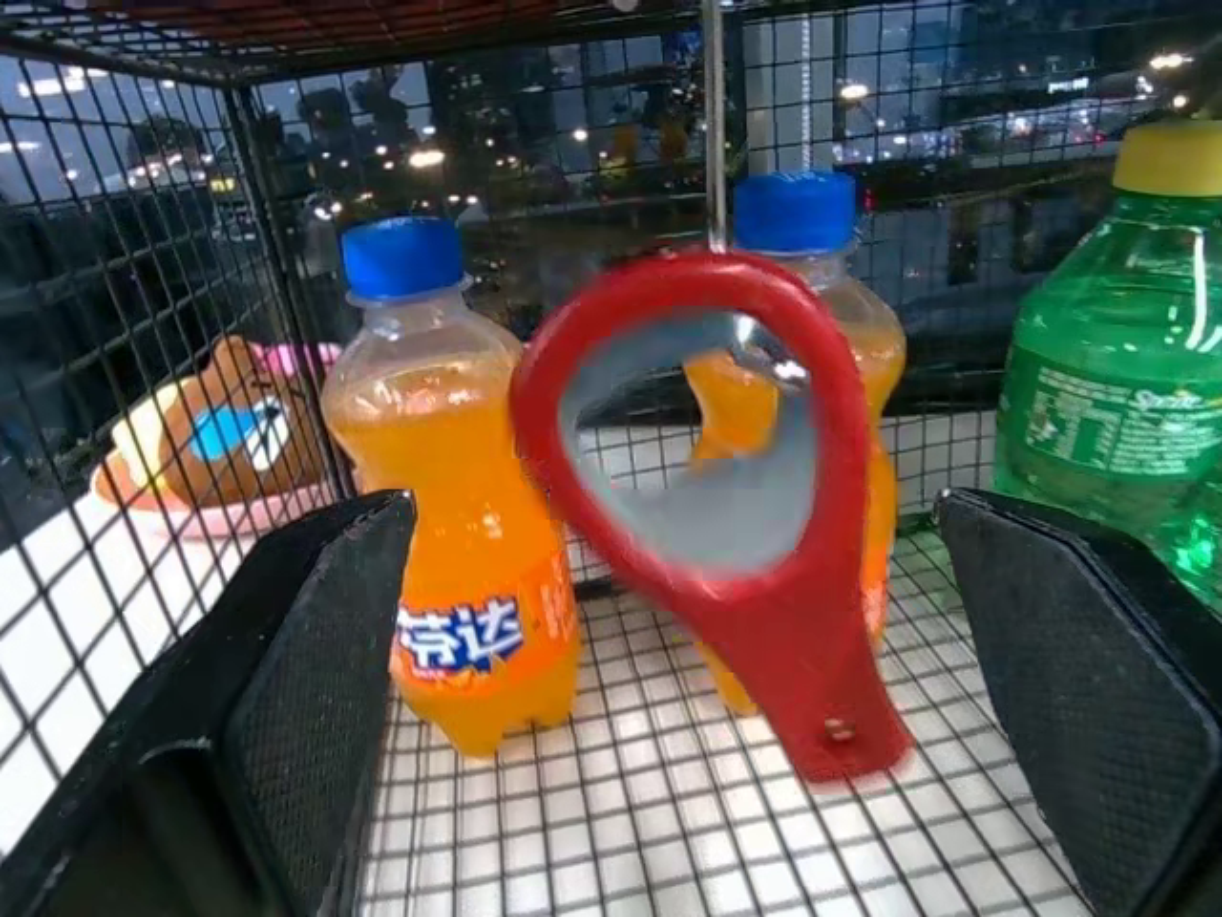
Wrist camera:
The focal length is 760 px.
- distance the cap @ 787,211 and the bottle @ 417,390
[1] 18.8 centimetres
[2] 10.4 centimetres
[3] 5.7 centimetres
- [2] 10.4 centimetres
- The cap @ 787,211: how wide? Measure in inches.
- 0.8 inches
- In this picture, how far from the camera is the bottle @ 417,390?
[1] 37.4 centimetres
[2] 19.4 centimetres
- [2] 19.4 centimetres
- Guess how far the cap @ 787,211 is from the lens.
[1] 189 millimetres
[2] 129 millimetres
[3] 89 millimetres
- [1] 189 millimetres
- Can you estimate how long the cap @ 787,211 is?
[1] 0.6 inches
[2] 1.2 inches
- [2] 1.2 inches
